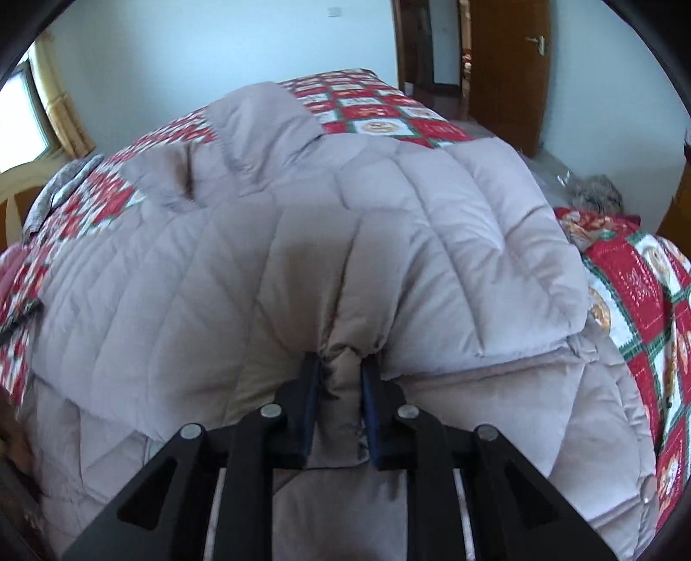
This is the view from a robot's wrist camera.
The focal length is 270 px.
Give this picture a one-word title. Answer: Folding
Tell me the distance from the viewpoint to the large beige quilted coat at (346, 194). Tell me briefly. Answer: I'd say 17.7 centimetres.
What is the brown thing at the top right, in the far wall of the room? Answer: An open door
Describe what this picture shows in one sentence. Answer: Two black grippers hold a pale grayish puffy jacket on a bed with a red, white and green patterned cover, in a room with pale walls.
